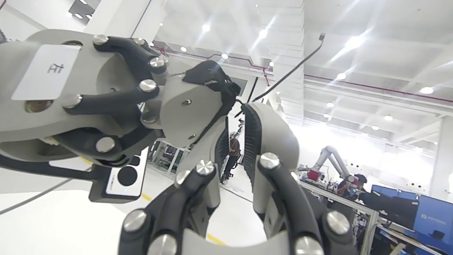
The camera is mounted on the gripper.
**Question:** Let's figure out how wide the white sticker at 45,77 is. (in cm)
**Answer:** 2.2 cm

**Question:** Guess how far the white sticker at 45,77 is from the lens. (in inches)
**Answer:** I'd estimate 4.3 in.

